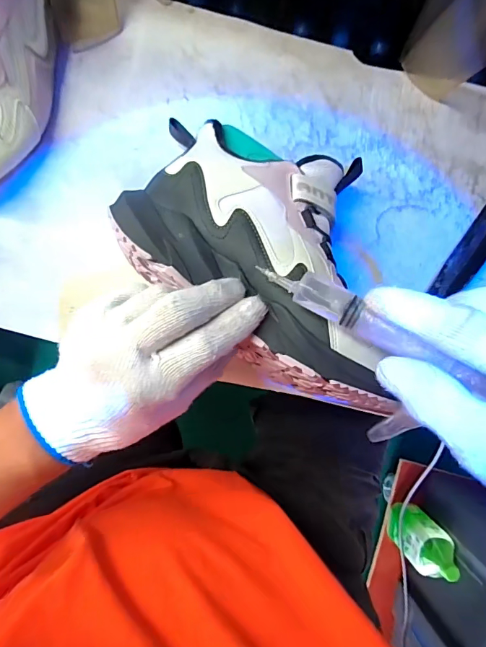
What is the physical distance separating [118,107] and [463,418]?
1.129 feet

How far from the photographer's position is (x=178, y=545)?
370 mm

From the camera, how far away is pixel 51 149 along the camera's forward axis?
1.164ft

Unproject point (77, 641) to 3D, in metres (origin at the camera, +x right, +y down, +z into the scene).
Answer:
(-0.101, 0.194, 0.262)

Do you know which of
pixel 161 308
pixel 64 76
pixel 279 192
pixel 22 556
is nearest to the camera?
pixel 161 308

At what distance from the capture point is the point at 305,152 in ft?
1.214

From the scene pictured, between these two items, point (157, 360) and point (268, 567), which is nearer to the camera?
point (157, 360)

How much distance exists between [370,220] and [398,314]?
17.9 centimetres

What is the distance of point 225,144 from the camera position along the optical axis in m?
0.325

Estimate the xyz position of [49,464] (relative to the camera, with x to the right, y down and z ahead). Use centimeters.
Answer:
(-13.2, 9.6, 29.2)

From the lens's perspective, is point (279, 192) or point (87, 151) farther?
point (87, 151)

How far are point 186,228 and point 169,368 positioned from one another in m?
0.099

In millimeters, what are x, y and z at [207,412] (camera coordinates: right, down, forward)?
(-52, 130, 632)

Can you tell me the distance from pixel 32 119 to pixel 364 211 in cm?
27.9

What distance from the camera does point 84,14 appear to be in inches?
13.65

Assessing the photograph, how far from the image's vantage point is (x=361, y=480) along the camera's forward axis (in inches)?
20.29

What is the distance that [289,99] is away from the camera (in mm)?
367

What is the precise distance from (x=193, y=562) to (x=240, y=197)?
0.293 meters

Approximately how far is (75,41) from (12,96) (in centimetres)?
8.0

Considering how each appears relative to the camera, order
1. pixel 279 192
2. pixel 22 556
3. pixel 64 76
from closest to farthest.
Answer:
pixel 279 192 < pixel 64 76 < pixel 22 556

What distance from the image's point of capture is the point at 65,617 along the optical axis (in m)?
0.279

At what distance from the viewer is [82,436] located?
28.9 centimetres

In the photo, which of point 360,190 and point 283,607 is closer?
point 283,607
